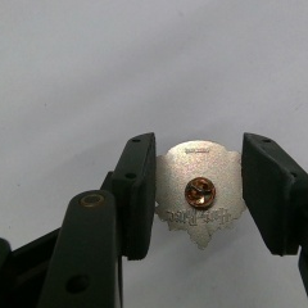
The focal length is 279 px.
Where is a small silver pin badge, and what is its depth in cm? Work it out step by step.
Pixel: (202, 193)
Endpoints: (200, 141), (200, 246)
Span in pixels = 246 - 141 = 105 px
True span ~ 4.0 cm
Distance = focal length * true span / span in pixels = 279 * 4.0 / 105 = 10.6 cm
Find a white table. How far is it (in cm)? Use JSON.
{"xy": [37, 77], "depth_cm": 14.9}
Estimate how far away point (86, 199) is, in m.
0.07
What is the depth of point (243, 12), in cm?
15.3
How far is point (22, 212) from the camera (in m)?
0.14
